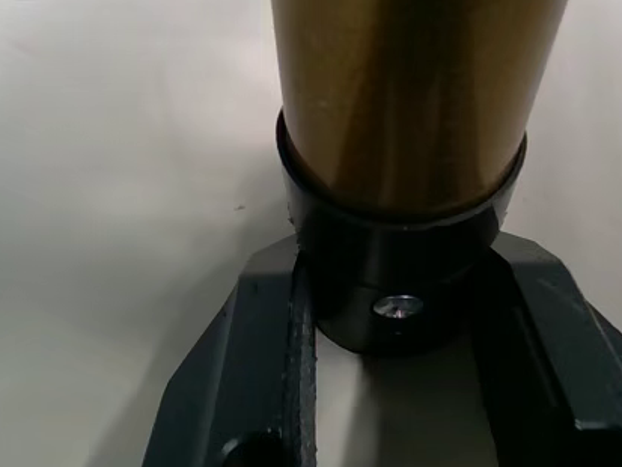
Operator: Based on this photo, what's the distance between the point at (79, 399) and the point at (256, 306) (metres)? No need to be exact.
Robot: That's roughly 0.04 m.
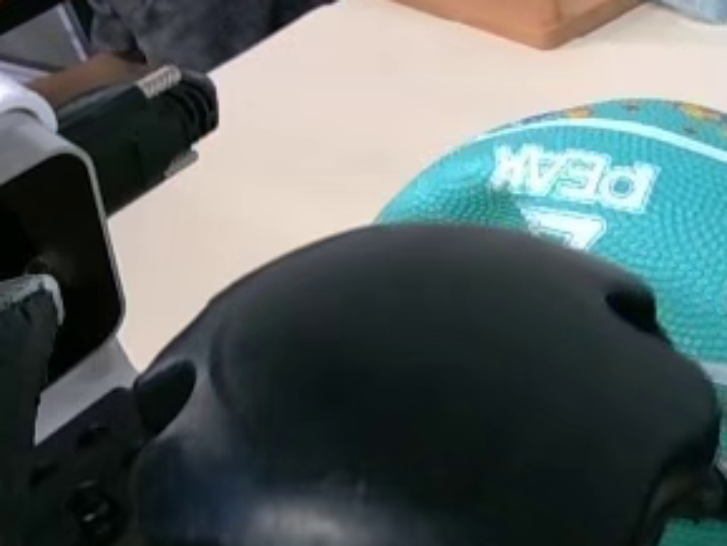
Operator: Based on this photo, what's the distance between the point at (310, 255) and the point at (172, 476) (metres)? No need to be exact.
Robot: That's roughly 0.03 m.
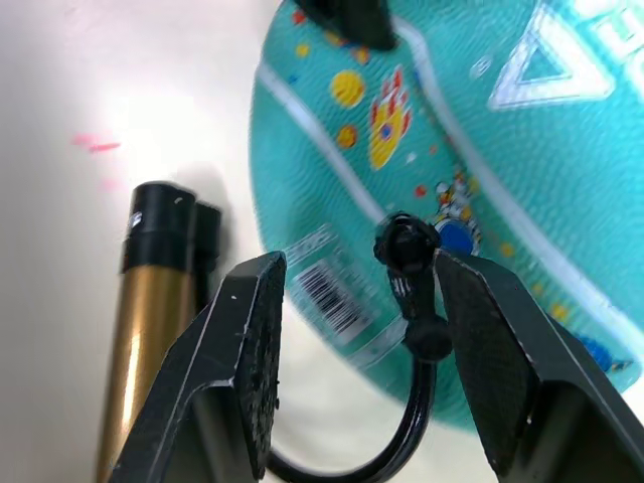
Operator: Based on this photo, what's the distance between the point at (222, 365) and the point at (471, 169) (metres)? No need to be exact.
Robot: That's roughly 0.09 m.
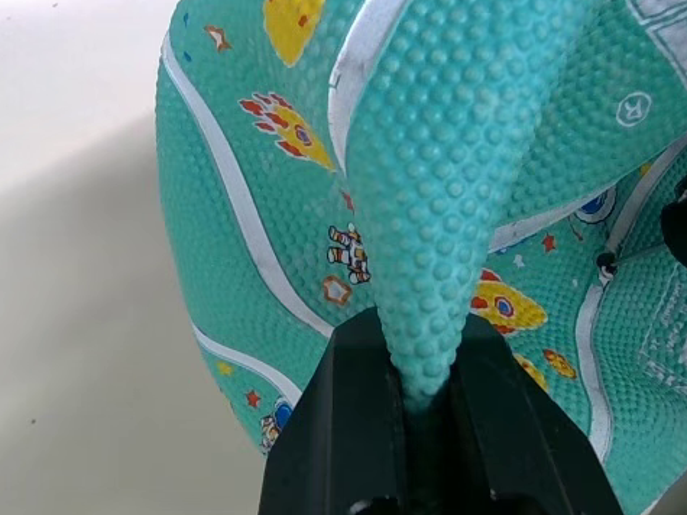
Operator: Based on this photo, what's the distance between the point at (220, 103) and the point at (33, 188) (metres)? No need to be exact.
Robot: That's roughly 0.16 m.
